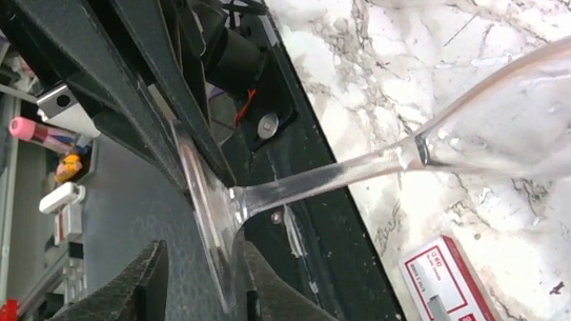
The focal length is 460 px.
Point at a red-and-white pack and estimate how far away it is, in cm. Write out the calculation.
Pixel: (445, 287)
Edge pixels: (418, 308), (474, 276)
Size in the image = √((474 - 418)² + (308 - 276)²) = 64 px
Physical size ≈ 4.0 cm
Depth = focal length × physical size / size in the image = 460 × 4.0 / 64 = 28.8 cm
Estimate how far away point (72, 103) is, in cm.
20.1
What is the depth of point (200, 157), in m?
0.149
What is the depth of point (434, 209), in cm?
32.5
